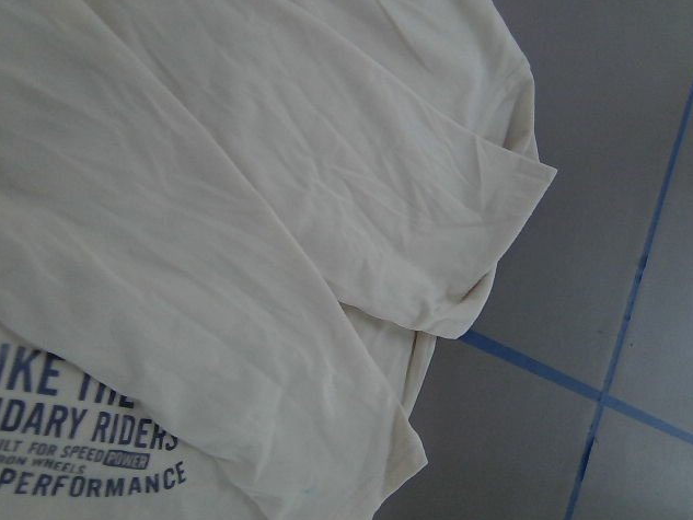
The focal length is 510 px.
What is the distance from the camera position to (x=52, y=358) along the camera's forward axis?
21.2 centimetres

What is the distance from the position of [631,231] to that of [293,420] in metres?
0.352

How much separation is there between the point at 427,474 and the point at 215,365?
6.88 inches

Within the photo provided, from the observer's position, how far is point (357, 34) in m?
0.280

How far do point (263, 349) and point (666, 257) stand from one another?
42.5 centimetres

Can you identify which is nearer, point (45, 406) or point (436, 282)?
point (45, 406)

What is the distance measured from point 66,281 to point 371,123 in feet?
0.575

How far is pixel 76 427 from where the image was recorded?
0.218 m

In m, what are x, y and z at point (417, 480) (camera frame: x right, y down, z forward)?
(0.047, 0.145, 0.335)

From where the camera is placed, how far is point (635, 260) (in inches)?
18.22

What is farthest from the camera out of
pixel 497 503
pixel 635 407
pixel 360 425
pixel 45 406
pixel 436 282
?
pixel 635 407

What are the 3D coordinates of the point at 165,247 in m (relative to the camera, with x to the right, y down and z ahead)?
(-0.083, -0.005, 0.233)

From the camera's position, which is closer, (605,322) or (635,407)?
(605,322)

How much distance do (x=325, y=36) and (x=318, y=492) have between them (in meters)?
0.248

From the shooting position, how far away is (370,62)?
28.5cm

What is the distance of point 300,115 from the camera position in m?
0.264

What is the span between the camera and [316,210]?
274mm

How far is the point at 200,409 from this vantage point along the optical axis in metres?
0.248

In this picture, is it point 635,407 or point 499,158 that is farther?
point 635,407

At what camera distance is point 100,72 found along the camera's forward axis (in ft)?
0.694

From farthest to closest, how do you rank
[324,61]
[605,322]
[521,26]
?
[605,322]
[521,26]
[324,61]

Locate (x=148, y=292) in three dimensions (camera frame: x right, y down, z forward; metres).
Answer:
(-0.090, 0.015, 0.230)

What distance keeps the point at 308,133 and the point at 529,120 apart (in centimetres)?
18.1
